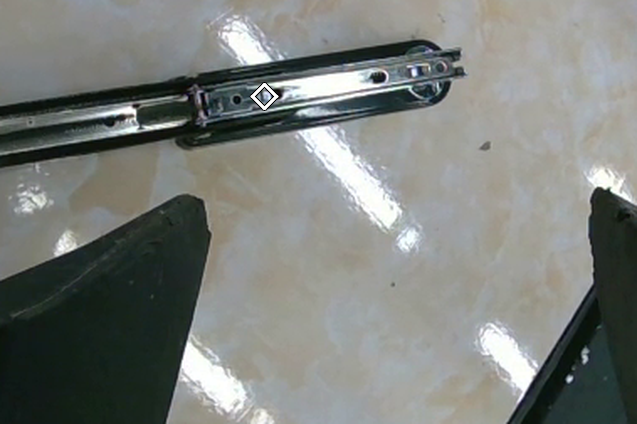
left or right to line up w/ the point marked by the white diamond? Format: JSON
{"result": "left"}
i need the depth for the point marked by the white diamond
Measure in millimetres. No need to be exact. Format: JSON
{"result_mm": 284}
